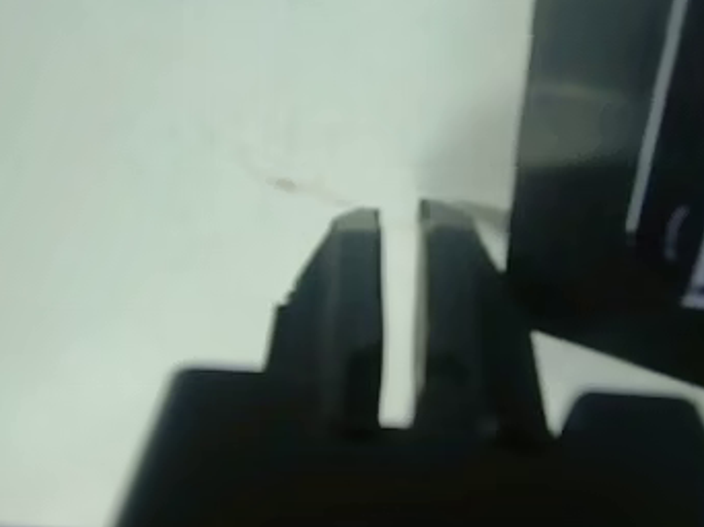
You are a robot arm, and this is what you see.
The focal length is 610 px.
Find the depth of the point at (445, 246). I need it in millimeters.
The point at (445, 246) lies at roughly 88 millimeters from the camera.
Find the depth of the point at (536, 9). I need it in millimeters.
The point at (536, 9) lies at roughly 89 millimeters from the camera.
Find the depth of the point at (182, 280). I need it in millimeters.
The point at (182, 280) lies at roughly 188 millimeters from the camera.
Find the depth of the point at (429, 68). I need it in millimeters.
The point at (429, 68) lies at roughly 109 millimeters from the camera.
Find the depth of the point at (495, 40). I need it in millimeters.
The point at (495, 40) lies at roughly 99 millimeters from the camera.
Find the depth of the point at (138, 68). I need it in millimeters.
The point at (138, 68) lies at roughly 163 millimeters from the camera.
